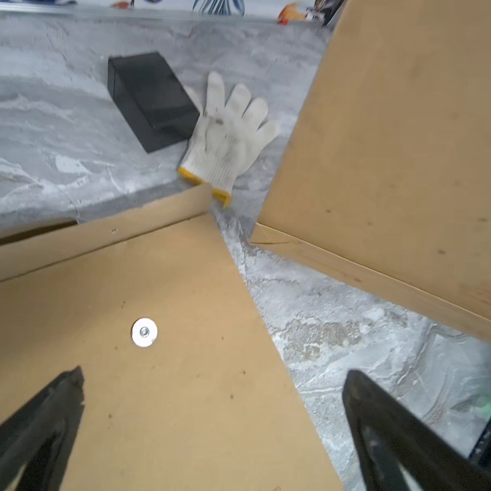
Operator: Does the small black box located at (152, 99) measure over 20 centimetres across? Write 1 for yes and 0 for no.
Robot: 0
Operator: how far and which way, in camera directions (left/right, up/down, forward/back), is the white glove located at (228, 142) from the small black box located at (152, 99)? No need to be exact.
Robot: 10 centimetres to the right / 3 centimetres down / 7 centimetres forward.
